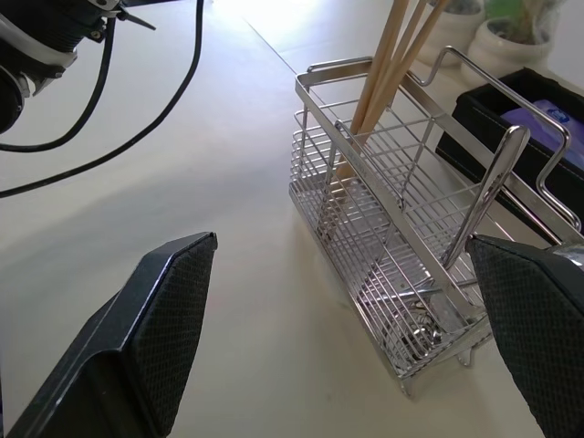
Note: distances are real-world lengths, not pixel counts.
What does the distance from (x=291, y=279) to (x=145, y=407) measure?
259 millimetres

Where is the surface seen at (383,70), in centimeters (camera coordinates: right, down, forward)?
(7.3, -11.4, 27.7)

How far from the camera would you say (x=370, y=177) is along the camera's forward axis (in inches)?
8.20

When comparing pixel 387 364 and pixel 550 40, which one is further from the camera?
pixel 550 40

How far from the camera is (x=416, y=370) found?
0.850ft

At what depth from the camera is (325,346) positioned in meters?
0.28

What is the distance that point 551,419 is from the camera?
6.7 cm

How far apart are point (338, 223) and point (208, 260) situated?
0.23m

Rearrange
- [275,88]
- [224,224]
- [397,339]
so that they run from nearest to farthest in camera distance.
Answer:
[397,339] → [224,224] → [275,88]

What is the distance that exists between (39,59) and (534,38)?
60.8cm

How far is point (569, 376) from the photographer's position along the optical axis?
0.209 ft

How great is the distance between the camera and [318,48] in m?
0.59

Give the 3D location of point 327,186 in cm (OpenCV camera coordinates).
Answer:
(3.1, -2.6, 29.2)

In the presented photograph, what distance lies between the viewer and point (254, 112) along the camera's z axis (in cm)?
46.7

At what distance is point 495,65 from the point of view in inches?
20.01

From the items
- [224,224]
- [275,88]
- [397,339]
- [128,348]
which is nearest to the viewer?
[128,348]

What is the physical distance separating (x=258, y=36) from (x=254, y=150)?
0.29 meters

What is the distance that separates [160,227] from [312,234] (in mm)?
146

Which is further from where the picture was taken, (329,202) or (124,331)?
(329,202)

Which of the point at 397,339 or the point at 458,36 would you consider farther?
the point at 458,36

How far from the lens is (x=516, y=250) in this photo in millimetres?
81

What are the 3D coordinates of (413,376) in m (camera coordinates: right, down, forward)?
(0.093, 0.117, 0.267)

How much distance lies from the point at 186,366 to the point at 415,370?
0.747 feet
